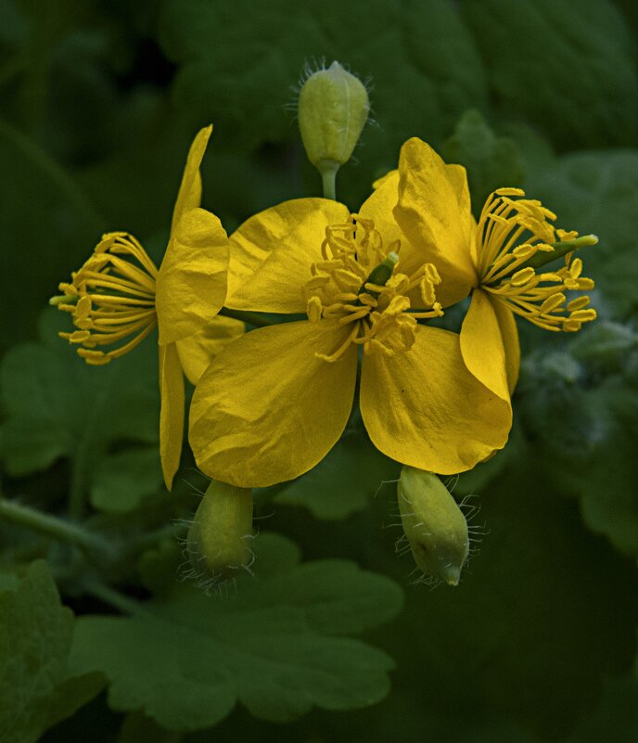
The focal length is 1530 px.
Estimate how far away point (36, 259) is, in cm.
14.1
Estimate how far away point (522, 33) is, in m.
0.139
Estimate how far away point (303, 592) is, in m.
0.114
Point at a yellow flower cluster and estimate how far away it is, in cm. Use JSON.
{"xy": [340, 324], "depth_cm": 9.4}
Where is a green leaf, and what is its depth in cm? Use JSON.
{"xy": [247, 646], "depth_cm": 11.1}
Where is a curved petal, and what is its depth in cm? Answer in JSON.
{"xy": [272, 403], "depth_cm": 9.2}
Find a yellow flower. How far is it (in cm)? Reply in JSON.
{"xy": [158, 301], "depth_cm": 9.2}
